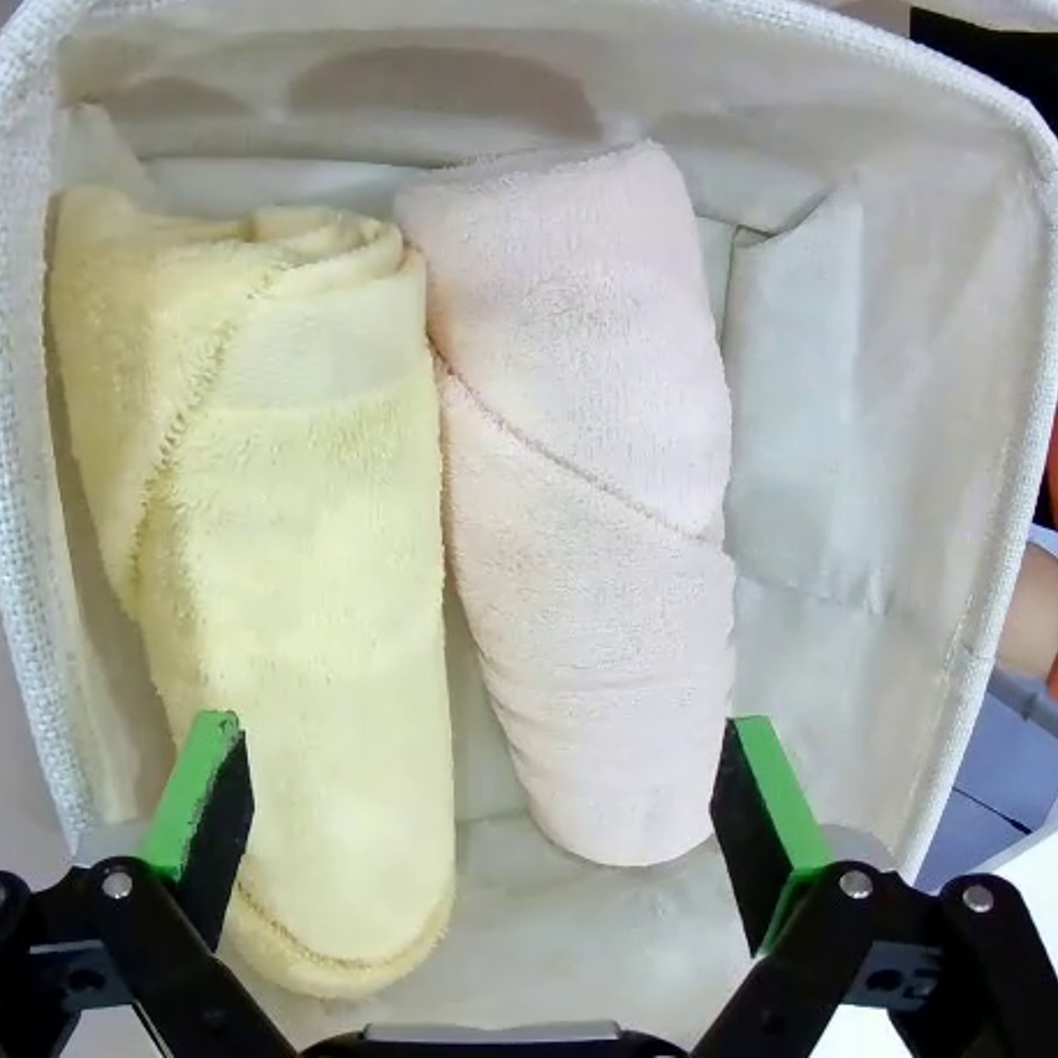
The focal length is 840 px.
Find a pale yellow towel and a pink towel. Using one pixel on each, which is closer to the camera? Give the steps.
Pale yellow towel: at (248, 362), depth ≈ 14.3 cm
Pink towel: at (572, 318), depth ≈ 17.7 cm
Comparison: 14.3 < 17.7
Closer to the camera: pale yellow towel
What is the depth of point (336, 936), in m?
0.21
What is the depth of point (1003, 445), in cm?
19.4
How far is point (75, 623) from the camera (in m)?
0.12
